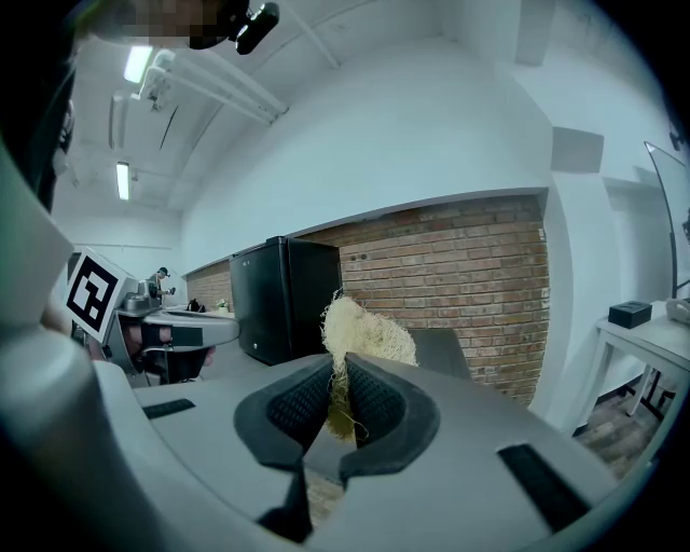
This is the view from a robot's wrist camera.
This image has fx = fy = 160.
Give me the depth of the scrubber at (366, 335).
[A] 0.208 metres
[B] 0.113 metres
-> [B] 0.113 metres
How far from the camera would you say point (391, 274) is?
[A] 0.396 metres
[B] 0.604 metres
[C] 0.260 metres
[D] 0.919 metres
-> [D] 0.919 metres
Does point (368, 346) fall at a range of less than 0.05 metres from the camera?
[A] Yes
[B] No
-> [B] No
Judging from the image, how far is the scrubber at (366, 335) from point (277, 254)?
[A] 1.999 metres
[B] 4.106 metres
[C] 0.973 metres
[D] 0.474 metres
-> [D] 0.474 metres
